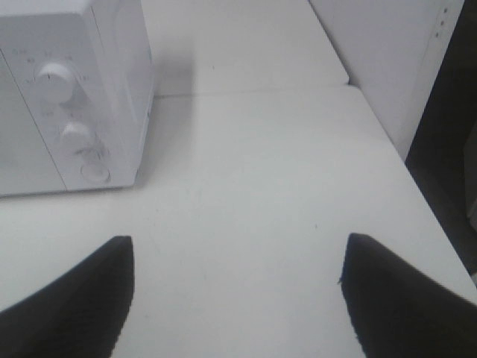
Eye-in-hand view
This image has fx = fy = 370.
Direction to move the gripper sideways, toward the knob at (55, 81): left.
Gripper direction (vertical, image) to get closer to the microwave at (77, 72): up.
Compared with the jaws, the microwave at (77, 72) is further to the left in the image.
